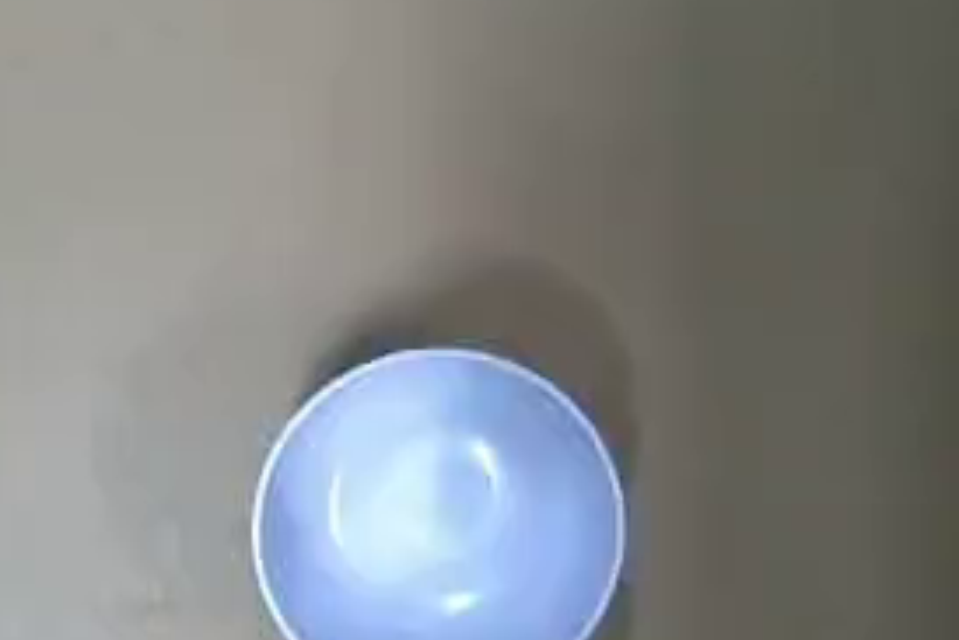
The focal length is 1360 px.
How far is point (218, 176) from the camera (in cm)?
51.8
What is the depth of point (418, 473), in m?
0.525
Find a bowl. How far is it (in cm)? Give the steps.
Pixel: (435, 501)
Endpoints: (253, 531), (624, 531)
Span in pixels = 624 - 253 = 371 px
Physical span ~ 13.7 cm
Depth = focal length * physical span / span in pixels = 1360 * 13.7 / 371 = 50.2 cm
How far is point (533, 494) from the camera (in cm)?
51.6
